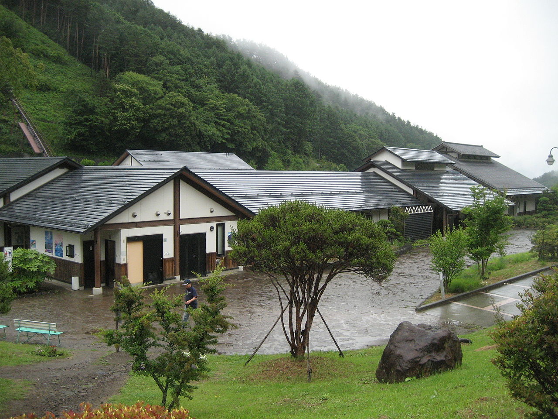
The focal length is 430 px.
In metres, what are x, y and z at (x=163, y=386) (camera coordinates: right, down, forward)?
(-2.00, 3.05, 7.52)

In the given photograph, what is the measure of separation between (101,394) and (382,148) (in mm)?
35077

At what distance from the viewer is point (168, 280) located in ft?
65.1

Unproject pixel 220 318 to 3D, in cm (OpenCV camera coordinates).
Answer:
(-98, 182, 727)

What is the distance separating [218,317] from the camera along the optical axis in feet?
23.9

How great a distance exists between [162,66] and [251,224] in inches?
2536

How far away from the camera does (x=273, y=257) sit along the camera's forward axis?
937cm

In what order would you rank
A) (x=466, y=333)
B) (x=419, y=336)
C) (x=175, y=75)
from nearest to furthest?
(x=419, y=336) < (x=466, y=333) < (x=175, y=75)

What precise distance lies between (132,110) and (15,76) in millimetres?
40511

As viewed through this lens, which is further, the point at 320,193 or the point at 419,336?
the point at 320,193

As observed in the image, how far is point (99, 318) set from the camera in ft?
47.6

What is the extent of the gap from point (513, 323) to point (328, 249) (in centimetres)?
442

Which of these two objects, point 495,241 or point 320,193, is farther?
point 320,193

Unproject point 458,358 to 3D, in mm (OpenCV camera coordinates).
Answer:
(3621, 2989, 8758)

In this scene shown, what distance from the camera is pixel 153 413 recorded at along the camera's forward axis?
5562 millimetres

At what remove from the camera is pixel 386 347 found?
8.76m

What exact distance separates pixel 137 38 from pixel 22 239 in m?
59.0

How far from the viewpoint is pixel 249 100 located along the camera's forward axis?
74.8m

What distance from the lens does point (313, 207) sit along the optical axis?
396 inches

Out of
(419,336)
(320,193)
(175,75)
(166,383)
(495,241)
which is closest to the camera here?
(166,383)

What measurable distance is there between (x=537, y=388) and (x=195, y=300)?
9.62m

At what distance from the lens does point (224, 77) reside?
7881 cm
